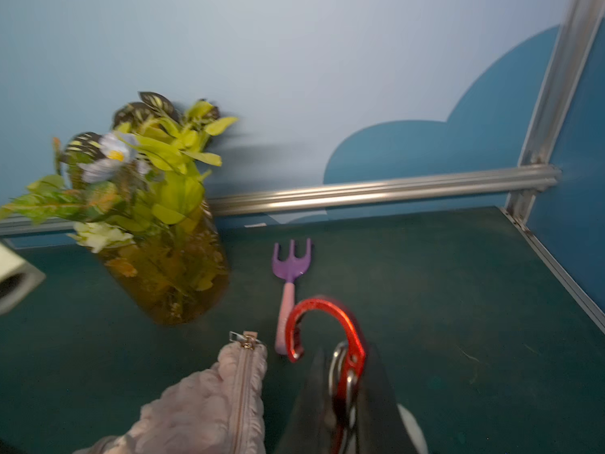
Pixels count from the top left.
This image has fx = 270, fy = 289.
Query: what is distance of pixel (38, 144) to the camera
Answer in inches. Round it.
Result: 22 inches.
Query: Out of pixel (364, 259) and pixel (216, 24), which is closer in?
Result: Pixel (216, 24).
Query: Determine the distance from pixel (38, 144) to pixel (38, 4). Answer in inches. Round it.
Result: 9 inches.
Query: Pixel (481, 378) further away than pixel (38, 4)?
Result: Nope.
